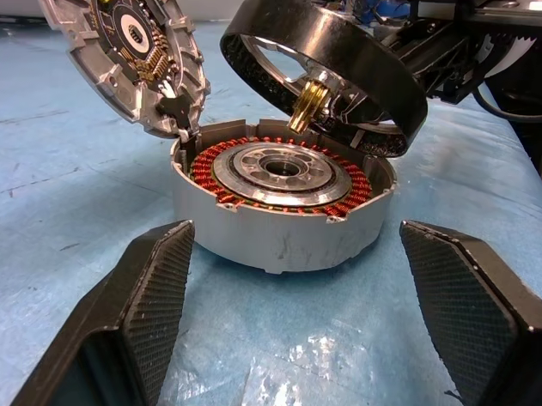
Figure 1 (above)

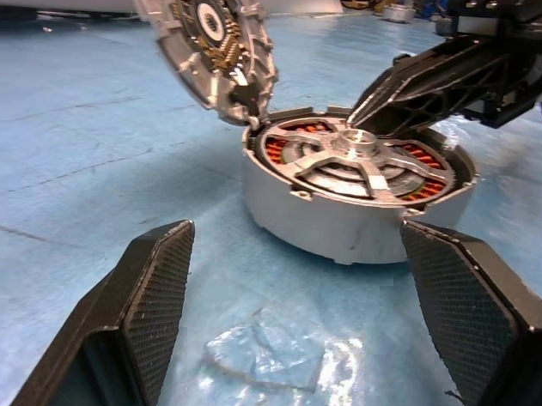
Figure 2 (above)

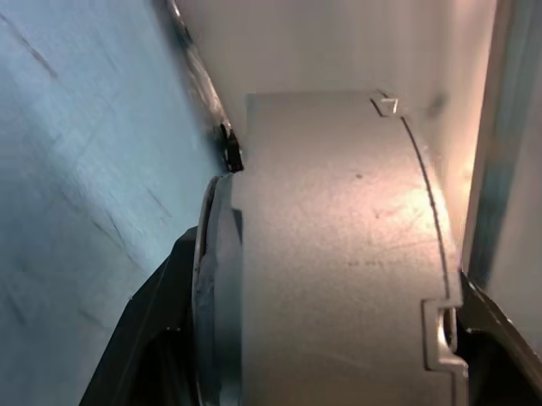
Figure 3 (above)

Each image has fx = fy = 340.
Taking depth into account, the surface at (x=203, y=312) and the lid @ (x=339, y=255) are 3 cm apart.
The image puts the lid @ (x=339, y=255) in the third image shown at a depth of 6 cm.
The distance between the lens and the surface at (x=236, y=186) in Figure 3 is 7 cm.
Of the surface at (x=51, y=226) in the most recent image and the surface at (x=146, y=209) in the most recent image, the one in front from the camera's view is the surface at (x=51, y=226) in the most recent image.
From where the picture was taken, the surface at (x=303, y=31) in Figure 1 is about 9 cm away.
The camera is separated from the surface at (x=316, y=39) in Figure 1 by 9 cm.
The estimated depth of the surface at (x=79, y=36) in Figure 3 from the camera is 17 cm.
